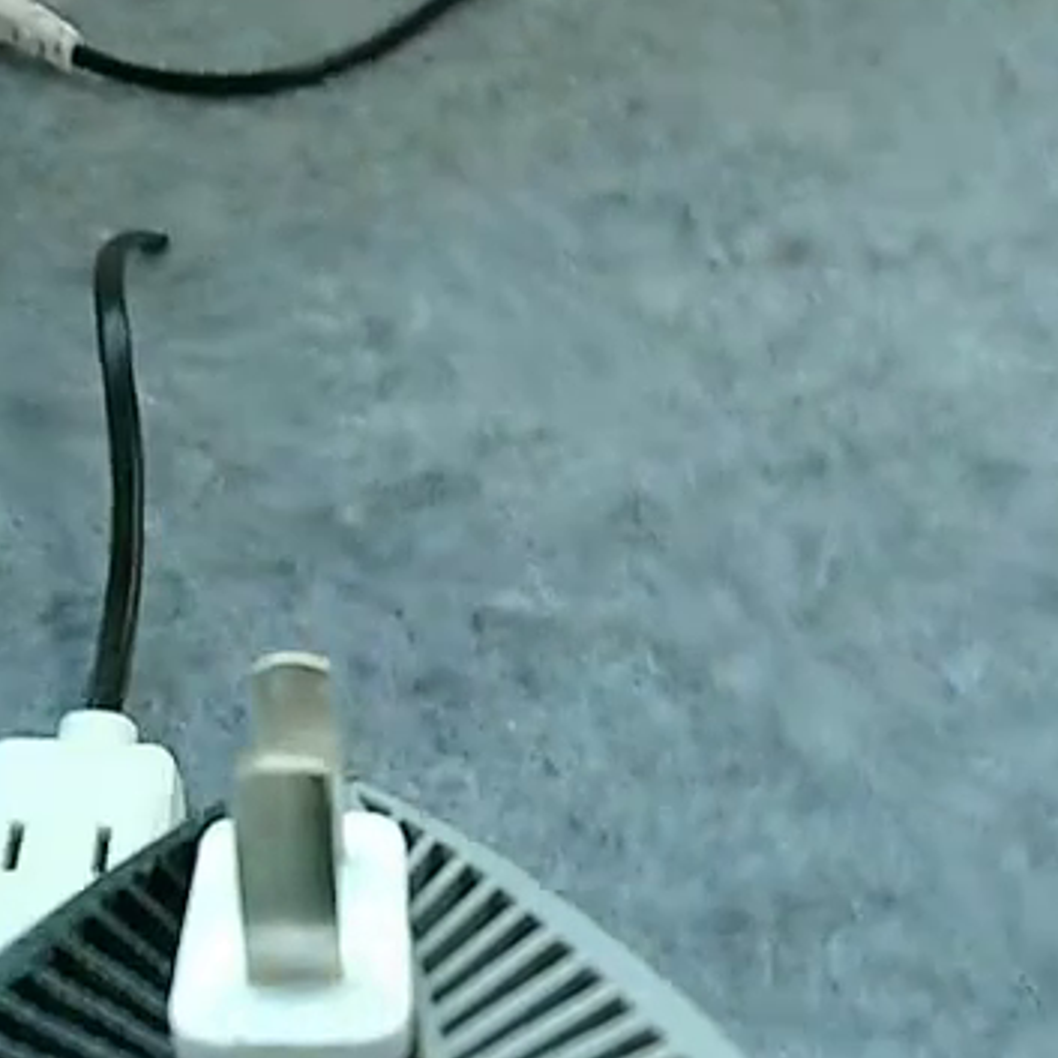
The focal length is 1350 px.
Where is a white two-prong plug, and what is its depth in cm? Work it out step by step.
Position in the image: (289, 963)
Edge pixels: (172, 987), (412, 987)
Apparent span = 412 - 172 = 240 px
Real span: about 1.7 cm
Distance from the camera = focal length * real span / apparent span = 1350 * 1.7 / 240 = 9.6 cm
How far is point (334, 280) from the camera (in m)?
0.267
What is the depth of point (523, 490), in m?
0.240
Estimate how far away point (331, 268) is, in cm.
27.0
